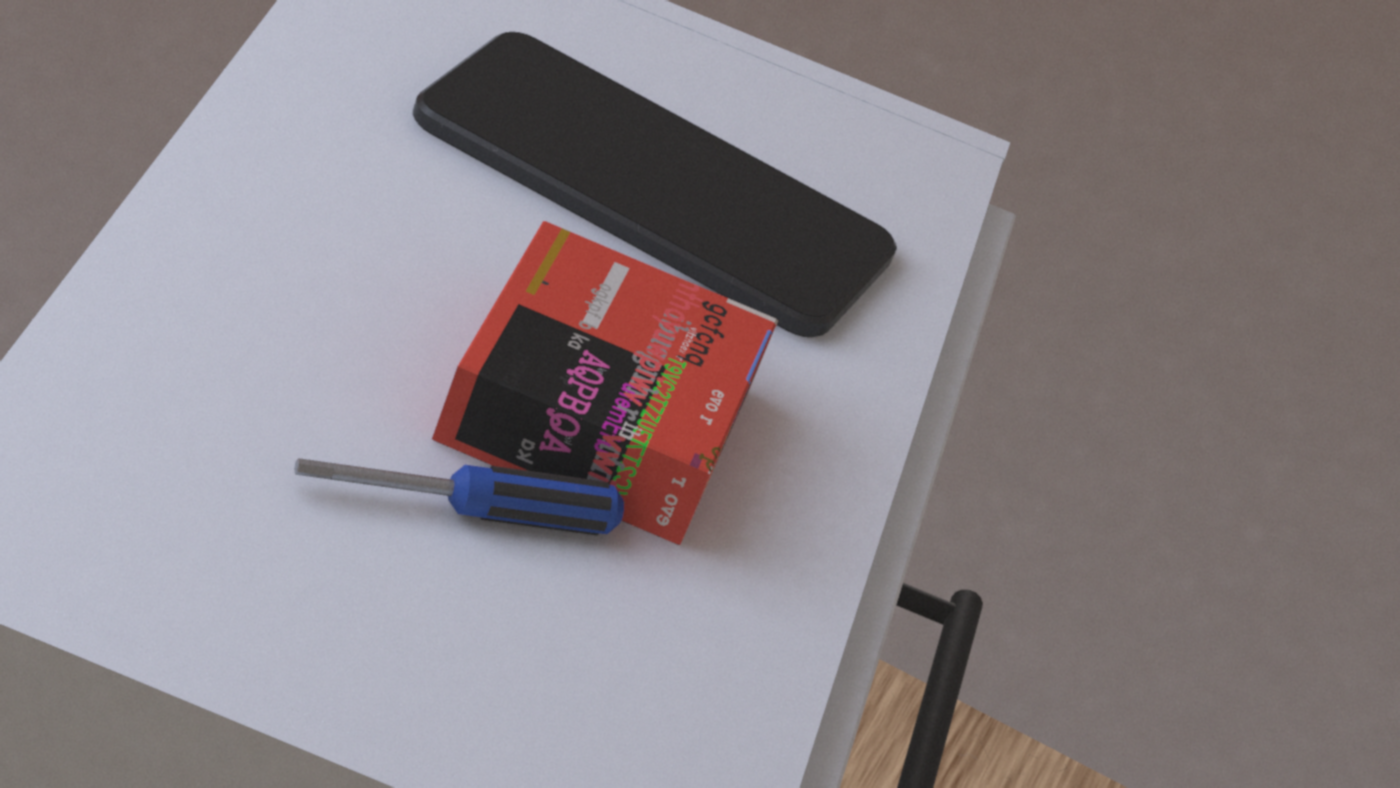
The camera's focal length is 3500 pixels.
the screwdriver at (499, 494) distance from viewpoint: 0.96 m
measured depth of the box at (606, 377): 1.00 m
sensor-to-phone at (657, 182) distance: 1.13 m
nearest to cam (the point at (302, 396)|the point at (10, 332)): the point at (302, 396)
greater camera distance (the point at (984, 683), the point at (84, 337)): the point at (984, 683)
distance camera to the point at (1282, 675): 3.29 m
